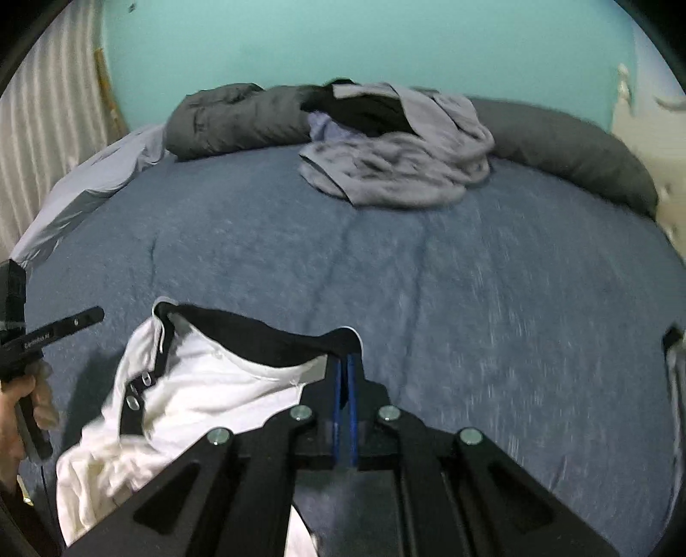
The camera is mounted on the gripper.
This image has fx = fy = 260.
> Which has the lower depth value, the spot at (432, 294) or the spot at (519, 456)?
Between the spot at (432, 294) and the spot at (519, 456), the one closer to the camera is the spot at (519, 456).
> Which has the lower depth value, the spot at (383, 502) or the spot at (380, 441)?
Between the spot at (383, 502) and the spot at (380, 441), the one closer to the camera is the spot at (380, 441).
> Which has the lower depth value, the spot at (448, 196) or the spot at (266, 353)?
Between the spot at (448, 196) and the spot at (266, 353), the one closer to the camera is the spot at (266, 353).
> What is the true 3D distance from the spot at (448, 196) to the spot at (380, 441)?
The vector from the spot at (448, 196) to the spot at (380, 441) has a length of 48.1 centimetres.
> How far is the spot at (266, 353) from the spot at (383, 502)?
Measured point to point, the spot at (266, 353) and the spot at (383, 502) are 15.7 centimetres apart.
